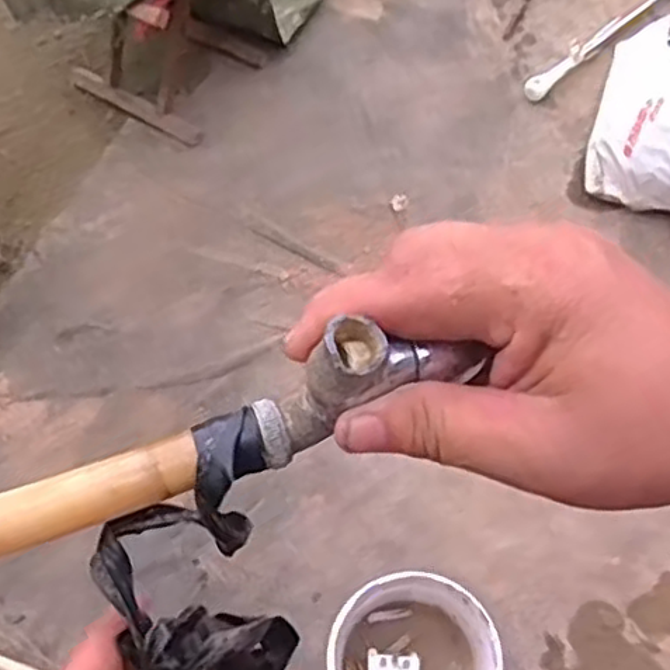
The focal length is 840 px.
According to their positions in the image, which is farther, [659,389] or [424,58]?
[424,58]

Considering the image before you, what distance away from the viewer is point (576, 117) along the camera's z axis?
1.646 m

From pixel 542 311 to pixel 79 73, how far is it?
1.638 m

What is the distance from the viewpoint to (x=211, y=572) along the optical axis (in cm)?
128.5

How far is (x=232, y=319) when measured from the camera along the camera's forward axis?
1537mm

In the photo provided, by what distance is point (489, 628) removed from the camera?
1.120 metres

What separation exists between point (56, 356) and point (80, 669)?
49.06 inches

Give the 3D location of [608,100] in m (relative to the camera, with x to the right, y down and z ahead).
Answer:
(0.485, -0.406, 1.555)

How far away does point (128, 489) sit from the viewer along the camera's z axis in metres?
0.269

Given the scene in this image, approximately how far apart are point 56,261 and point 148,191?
0.685ft

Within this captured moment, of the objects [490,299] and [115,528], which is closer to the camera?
[490,299]

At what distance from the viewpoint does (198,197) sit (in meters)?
1.568

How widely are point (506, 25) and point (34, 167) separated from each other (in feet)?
3.123

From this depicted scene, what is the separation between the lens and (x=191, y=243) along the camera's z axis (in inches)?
60.43

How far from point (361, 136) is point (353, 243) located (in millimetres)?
234

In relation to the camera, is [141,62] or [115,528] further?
[141,62]

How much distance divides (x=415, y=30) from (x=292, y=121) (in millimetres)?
323

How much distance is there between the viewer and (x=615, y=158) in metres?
1.506

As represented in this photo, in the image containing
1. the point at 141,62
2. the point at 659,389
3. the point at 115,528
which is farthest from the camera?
the point at 141,62

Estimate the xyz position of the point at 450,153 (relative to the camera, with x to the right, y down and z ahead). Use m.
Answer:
(0.210, -0.321, 1.588)

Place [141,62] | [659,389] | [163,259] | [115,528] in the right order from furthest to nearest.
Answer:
1. [141,62]
2. [163,259]
3. [115,528]
4. [659,389]

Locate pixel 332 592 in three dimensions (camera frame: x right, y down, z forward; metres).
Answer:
(-0.005, 0.408, 1.288)

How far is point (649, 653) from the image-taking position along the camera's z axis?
4.020ft
